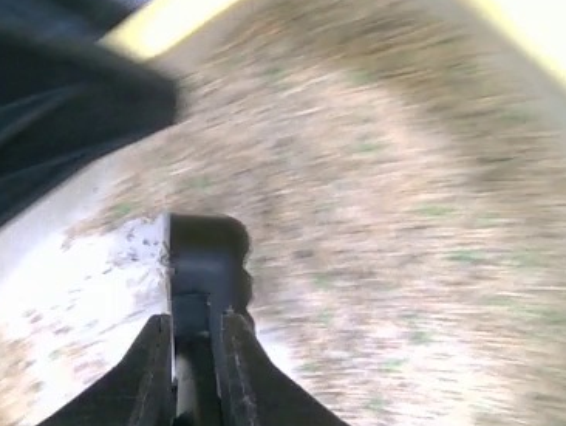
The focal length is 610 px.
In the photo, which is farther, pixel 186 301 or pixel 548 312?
pixel 548 312

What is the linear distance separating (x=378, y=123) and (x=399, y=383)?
4.76 inches

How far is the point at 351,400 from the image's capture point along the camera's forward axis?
290 millimetres

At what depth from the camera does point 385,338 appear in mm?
287

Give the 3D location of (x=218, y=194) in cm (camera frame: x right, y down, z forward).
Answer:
(-2.9, -0.8, 26.8)

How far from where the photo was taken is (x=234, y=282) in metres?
0.175

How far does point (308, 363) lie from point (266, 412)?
20.3cm

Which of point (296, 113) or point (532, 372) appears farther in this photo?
point (532, 372)

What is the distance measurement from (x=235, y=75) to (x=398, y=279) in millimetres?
116

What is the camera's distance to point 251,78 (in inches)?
10.21

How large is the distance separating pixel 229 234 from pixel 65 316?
0.545ft

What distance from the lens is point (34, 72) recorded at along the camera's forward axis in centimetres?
12.4

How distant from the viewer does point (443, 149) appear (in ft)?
0.911

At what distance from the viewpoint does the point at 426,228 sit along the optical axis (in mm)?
282

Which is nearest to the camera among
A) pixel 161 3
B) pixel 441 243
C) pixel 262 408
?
pixel 262 408

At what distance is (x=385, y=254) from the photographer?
0.922 ft

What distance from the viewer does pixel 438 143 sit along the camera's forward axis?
27.7 centimetres

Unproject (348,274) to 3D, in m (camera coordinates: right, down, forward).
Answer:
(0.029, 0.028, 0.280)

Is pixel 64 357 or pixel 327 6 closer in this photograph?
pixel 327 6

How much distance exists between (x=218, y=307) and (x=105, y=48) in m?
0.075

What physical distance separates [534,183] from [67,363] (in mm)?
242

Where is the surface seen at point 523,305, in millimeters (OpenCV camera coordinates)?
(109, 43, 290)

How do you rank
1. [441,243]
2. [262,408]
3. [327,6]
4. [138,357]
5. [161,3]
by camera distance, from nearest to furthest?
[262,408], [138,357], [161,3], [327,6], [441,243]
